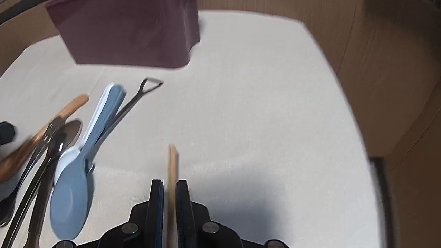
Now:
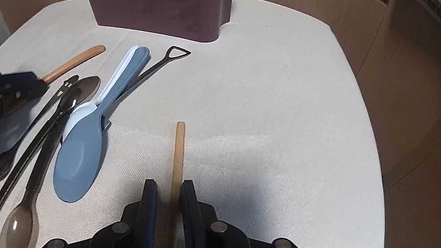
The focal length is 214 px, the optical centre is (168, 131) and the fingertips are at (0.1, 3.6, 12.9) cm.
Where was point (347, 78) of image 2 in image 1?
[326, 79]
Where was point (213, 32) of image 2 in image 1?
[183, 57]
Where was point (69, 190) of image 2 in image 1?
[65, 231]
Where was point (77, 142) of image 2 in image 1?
[66, 186]
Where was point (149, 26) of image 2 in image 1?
[122, 59]
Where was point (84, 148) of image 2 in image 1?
[72, 192]
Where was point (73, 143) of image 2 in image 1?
[63, 186]
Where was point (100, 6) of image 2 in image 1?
[75, 46]
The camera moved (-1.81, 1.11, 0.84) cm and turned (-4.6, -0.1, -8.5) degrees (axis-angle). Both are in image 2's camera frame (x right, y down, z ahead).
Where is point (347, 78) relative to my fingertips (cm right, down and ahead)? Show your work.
Match in image 1: (326, 79)
Lens distortion: too large to triangulate
Depth ≈ 17.4 cm
Right of the camera ≈ 20.6 cm
Down from the camera ≈ -6.0 cm
Offset = (right, down, depth) − fingertips = (20.6, -6.0, 17.4) − (0.1, 3.6, 12.9) = (20.5, -9.6, 4.5) cm
Between the fingers? no
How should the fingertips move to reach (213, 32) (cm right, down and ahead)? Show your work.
Match in image 1: (183, 57)
Lens distortion: too large to triangulate
Depth ≈ 20.7 cm
Right of the camera ≈ 4.9 cm
Down from the camera ≈ -10.6 cm
Offset = (right, down, depth) − fingertips = (4.9, -10.6, 20.7) − (0.1, 3.6, 12.9) = (4.8, -14.2, 7.8) cm
Between the fingers? no
